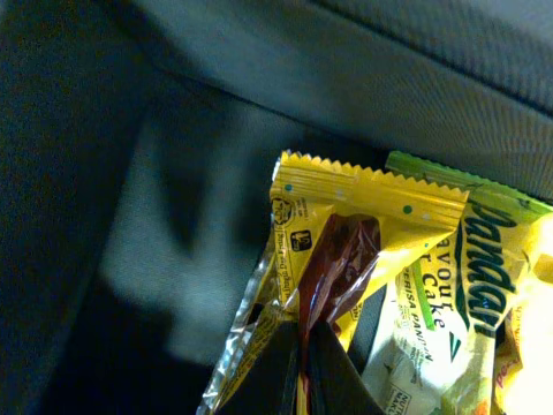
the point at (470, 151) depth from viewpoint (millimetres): 77
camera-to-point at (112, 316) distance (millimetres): 119
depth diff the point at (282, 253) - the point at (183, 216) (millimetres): -31
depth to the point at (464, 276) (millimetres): 92
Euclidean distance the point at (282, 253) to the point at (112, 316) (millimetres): 66
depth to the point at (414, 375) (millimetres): 97
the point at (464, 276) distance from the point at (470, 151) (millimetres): 34
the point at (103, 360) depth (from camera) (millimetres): 120
